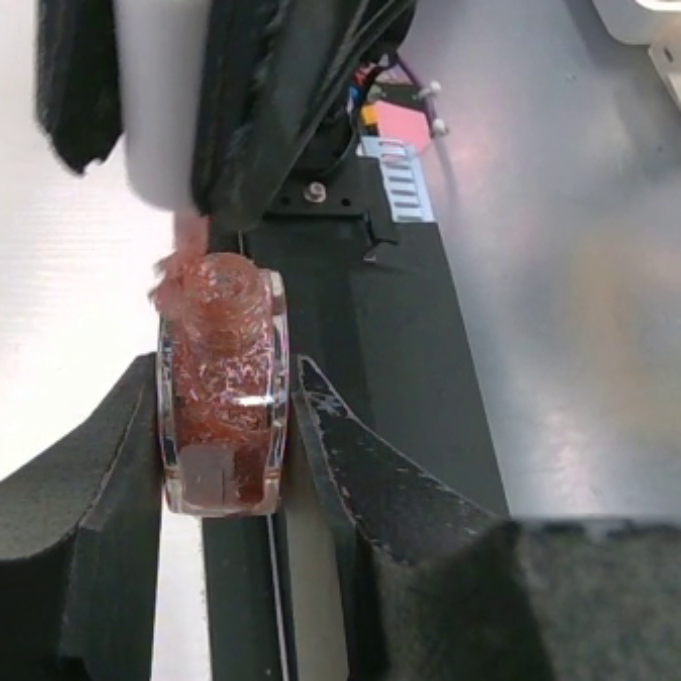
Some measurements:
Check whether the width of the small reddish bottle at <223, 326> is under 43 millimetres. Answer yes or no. yes
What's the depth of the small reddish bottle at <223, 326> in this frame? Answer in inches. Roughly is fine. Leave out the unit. 5
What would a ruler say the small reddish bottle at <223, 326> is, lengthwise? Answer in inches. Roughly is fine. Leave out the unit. 2
